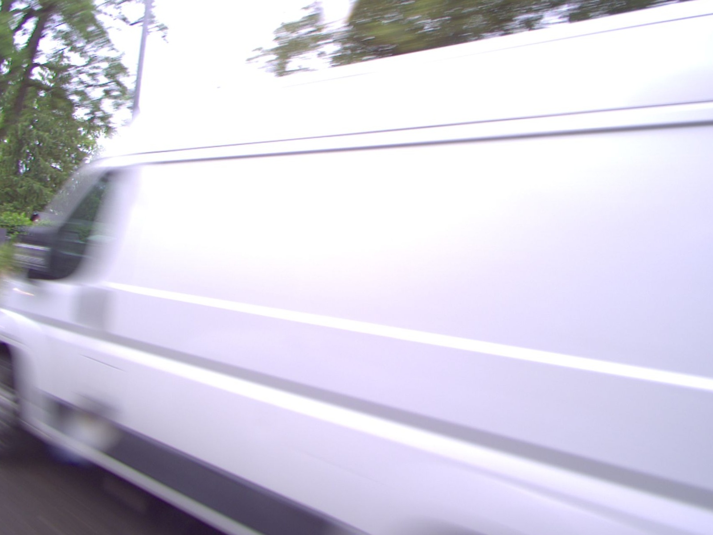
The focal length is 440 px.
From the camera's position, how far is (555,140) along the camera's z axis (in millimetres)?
1434

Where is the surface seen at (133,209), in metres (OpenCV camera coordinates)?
(-1.24, -0.31, 2.42)

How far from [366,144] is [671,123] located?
96 centimetres

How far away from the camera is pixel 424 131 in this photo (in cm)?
154

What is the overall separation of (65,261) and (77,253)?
17 cm

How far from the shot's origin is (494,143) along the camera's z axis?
4.52 ft

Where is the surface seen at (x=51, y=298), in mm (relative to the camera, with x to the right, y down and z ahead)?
(-1899, 191, 2709)

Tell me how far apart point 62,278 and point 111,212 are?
0.66 m

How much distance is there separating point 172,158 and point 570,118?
6.31 feet

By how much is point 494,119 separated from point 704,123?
54cm

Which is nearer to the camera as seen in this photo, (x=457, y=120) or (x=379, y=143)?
(x=457, y=120)

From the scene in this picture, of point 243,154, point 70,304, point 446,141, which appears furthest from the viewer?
point 70,304

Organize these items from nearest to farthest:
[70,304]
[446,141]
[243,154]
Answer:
[446,141], [243,154], [70,304]

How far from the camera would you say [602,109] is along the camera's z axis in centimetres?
121

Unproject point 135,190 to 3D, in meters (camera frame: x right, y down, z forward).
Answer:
(-1.24, -0.42, 2.47)

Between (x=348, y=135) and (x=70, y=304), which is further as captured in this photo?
(x=70, y=304)

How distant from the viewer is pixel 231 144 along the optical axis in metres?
2.15

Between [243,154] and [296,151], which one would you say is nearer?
[296,151]

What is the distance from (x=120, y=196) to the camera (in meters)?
2.48

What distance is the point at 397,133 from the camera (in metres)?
1.71

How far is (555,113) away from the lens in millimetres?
1293

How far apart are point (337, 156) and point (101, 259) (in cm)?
153

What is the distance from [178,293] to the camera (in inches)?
84.1
